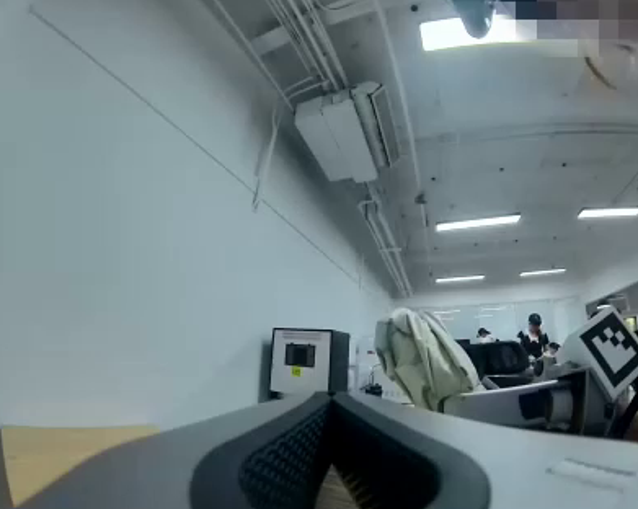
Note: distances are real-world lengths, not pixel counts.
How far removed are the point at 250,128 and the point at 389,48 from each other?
1133 mm

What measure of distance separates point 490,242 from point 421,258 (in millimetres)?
1754

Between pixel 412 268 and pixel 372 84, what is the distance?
506.8 cm

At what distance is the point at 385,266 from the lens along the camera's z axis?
545.5cm

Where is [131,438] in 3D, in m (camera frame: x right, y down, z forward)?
(-0.677, 0.636, 0.618)

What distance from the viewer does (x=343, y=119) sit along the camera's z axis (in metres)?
1.874

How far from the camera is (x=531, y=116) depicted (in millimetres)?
1997

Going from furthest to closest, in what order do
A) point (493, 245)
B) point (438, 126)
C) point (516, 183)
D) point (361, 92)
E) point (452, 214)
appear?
point (493, 245), point (452, 214), point (516, 183), point (438, 126), point (361, 92)

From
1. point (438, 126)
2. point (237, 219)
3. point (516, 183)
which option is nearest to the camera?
point (237, 219)

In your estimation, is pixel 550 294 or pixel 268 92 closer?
pixel 268 92

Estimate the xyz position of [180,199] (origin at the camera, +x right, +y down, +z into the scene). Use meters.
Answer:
(-0.695, -0.281, 1.146)

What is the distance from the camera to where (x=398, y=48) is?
1.731 metres

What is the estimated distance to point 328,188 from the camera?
3.076 meters

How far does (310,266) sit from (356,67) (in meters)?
1.934

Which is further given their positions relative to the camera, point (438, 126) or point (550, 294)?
point (550, 294)

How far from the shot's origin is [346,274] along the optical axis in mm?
3326

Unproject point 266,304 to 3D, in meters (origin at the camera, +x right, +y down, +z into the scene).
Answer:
(-0.367, 0.346, 1.682)

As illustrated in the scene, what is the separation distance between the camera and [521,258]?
5005mm

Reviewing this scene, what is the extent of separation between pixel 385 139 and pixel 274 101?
1015mm

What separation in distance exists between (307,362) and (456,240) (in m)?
5.192

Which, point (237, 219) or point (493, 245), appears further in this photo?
point (493, 245)

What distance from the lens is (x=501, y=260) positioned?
5.201m

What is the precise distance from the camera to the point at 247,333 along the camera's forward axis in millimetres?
1459
